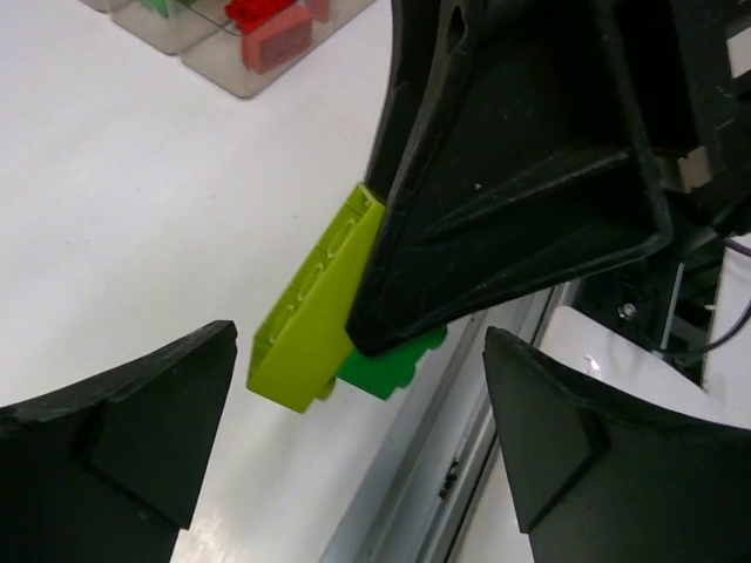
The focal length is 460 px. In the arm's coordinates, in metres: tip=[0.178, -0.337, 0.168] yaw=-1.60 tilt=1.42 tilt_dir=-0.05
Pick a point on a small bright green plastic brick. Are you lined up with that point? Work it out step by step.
Small bright green plastic brick: pixel (300, 343)
Going straight down, the gripper lands at: (356, 337)
Offset right in the picture ≈ -0.018 m
Offset up in the picture ≈ -0.013 m
Picture right, in the arm's axes = (cos(yaw), sin(yaw)) = (cos(-1.60), sin(-1.60)) = (-0.029, -1.000)
Picture up, in the arm's axes = (-sin(yaw), cos(yaw)) = (1.000, -0.029)
Move = offset right · picture right + offset up · picture up = -0.018 · (-0.029, -1.000) + (-0.013) · (1.000, -0.029) = (-0.012, 0.018) m
Goal = tip + move = (0.178, -0.337) + (-0.012, 0.018) = (0.166, -0.319) m
Distance to move = √((-0.012)² + 0.018²) = 0.022 m
Lined up (within 0.02 m)? 0.022 ≥ 0.02, so no
